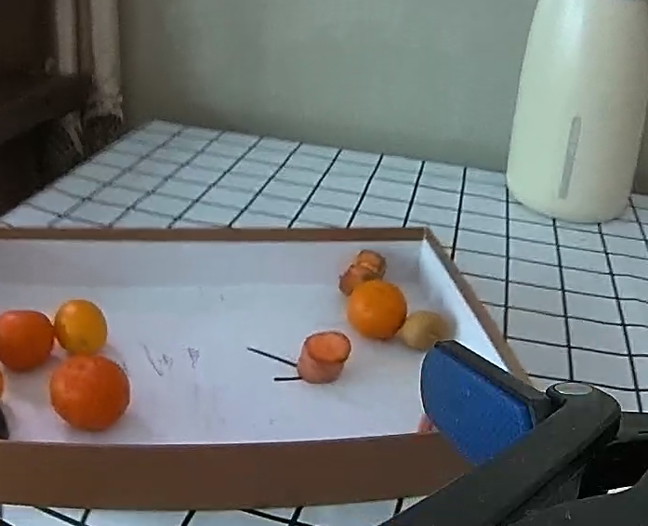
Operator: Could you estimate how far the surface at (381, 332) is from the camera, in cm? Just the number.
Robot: 44.6
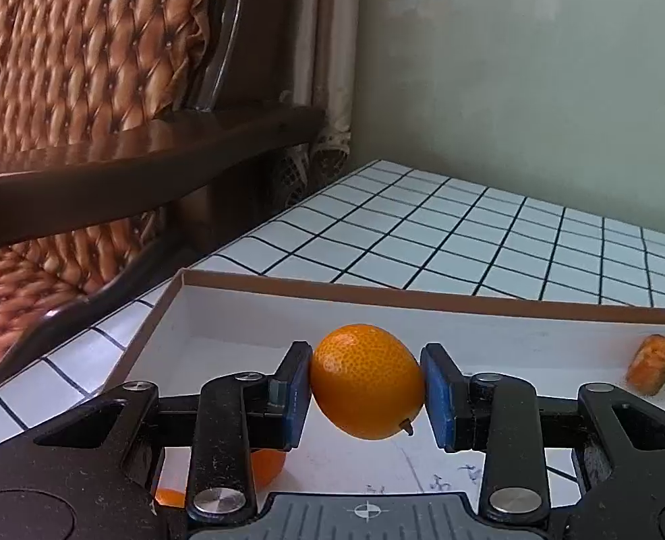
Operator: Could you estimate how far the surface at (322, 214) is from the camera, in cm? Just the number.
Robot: 46.1
